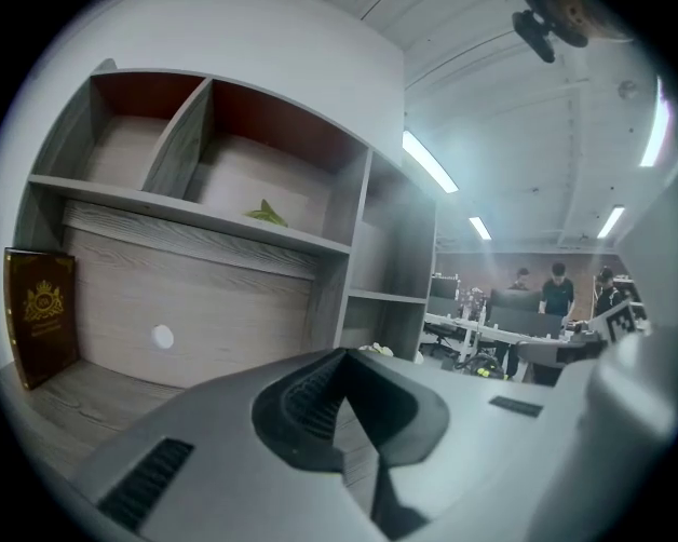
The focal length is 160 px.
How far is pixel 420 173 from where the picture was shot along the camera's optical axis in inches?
89.54

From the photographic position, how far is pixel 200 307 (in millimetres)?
253

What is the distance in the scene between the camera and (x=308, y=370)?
7.8 cm

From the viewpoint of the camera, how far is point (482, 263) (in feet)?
11.429

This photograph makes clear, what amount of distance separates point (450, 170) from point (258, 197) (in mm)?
2868

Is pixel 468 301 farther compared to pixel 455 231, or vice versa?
pixel 455 231

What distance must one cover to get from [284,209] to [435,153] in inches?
99.59

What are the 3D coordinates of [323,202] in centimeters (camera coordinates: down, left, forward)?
(-16.4, 3.8, 37.2)

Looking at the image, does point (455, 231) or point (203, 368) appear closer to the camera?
point (203, 368)

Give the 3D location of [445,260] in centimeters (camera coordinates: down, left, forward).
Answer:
(-31.1, -317.8, 436.1)

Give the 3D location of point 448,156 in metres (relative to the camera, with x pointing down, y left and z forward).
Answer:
(-1.608, -1.517, 1.733)

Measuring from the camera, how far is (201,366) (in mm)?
247

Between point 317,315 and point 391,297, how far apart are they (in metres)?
0.151

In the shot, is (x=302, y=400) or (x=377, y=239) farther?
(x=377, y=239)

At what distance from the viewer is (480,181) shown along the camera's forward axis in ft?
6.398

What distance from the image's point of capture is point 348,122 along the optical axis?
401 millimetres

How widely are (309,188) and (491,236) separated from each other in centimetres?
490.5

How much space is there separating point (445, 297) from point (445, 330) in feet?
3.074

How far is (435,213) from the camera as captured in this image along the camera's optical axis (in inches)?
15.79

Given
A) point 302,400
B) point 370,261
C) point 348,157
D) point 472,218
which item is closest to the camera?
point 302,400

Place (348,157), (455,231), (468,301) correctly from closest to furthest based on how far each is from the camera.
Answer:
(348,157) < (468,301) < (455,231)

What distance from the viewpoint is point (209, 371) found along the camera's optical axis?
0.255 m

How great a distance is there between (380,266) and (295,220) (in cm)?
27.5
